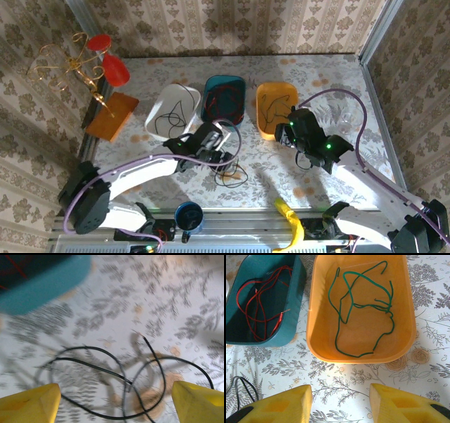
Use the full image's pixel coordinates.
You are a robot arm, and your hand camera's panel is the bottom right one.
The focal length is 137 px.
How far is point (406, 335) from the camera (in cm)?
19.8
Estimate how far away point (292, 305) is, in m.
0.274
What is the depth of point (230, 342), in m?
0.263
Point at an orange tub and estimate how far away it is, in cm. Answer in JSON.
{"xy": [366, 334], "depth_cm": 26.1}
